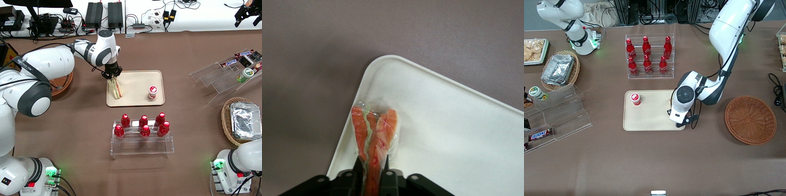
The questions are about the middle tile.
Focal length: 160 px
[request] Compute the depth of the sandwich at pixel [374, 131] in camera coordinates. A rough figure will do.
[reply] 16 cm
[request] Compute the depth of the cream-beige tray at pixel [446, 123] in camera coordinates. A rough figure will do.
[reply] 21 cm
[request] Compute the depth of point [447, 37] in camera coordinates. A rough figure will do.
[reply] 19 cm
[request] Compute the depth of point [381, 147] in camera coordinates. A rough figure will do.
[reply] 15 cm
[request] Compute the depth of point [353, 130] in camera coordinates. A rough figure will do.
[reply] 17 cm
